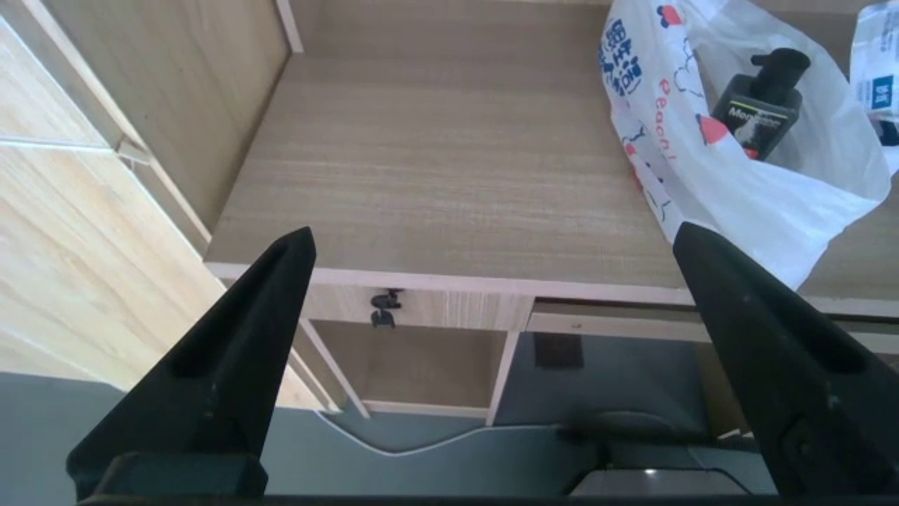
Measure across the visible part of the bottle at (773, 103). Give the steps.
Actual span ≈ 6.1 cm
Opposite edges: (739, 75), (796, 121)
Span in pixels = √((796 − 739)² + (121 − 75)²) = 73 px
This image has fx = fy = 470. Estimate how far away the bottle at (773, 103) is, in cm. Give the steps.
Depth = focal length × actual span / span in pixels = 470 × 6.1 / 73 = 39.3 cm
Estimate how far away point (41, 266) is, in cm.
52.2
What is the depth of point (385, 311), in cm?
46.4
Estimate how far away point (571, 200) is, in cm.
45.4
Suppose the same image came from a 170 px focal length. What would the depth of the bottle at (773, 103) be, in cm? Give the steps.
Depth = focal length × actual span / span in pixels = 170 × 6.1 / 73 = 14.2 cm
